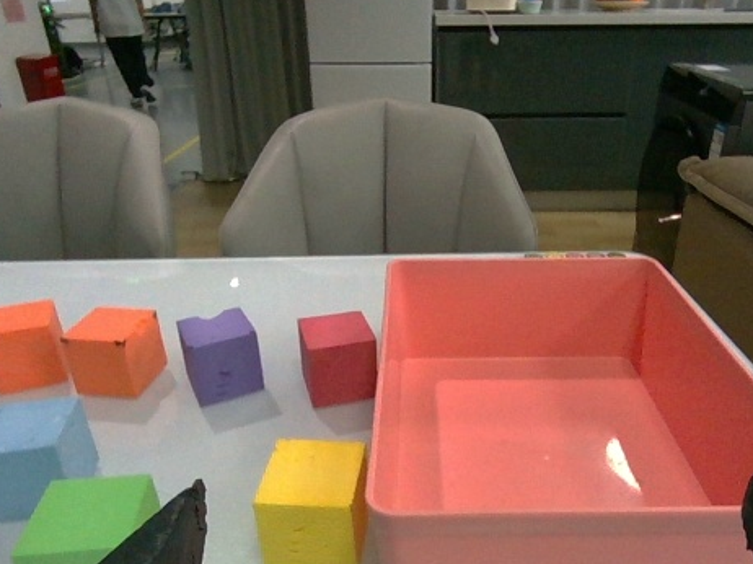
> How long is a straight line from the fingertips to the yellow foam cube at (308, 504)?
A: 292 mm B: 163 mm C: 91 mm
A: 292 mm
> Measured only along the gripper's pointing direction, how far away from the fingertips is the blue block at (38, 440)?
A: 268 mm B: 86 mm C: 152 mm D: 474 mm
A: 268 mm
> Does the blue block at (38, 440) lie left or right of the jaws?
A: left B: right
A: left
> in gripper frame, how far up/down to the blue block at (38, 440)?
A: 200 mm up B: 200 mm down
B: 200 mm down
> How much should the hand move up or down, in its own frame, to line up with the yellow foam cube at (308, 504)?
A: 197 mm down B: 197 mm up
A: 197 mm down
